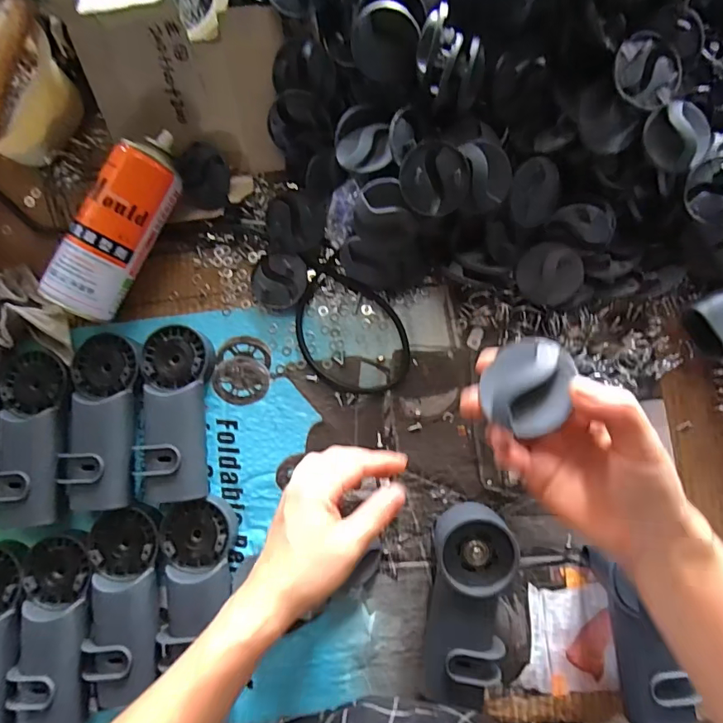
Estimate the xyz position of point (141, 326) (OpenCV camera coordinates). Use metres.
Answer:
(-0.220, -0.035, 0.463)

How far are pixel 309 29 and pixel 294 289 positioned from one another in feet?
0.760

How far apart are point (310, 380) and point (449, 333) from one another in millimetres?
144

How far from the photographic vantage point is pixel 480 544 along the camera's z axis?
391 mm

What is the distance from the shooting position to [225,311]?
46.9 cm

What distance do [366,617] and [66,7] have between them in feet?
1.923

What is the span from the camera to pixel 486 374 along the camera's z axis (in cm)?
28.9

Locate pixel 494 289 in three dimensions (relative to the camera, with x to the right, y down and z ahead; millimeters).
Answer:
(127, -69, 443)

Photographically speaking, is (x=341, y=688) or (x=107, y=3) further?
(x=341, y=688)

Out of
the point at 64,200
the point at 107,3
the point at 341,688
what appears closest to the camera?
the point at 107,3

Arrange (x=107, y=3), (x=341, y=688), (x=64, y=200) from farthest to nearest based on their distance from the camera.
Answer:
(x=64, y=200) > (x=341, y=688) > (x=107, y=3)

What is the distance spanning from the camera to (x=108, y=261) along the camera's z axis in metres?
0.419

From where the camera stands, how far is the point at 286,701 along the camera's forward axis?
425 mm

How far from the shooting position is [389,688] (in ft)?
1.383

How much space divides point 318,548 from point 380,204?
27.0 cm

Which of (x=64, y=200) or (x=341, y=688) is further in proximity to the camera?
(x=64, y=200)

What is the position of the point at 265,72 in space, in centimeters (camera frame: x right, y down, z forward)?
(-8.8, -26.3, 42.0)

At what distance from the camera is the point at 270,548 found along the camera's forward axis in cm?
30.7

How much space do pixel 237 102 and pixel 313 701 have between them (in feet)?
1.826

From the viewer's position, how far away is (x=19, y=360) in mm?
450

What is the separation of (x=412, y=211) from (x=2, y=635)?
51.5 centimetres

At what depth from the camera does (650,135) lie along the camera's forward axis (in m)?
0.382

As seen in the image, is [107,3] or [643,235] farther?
[643,235]
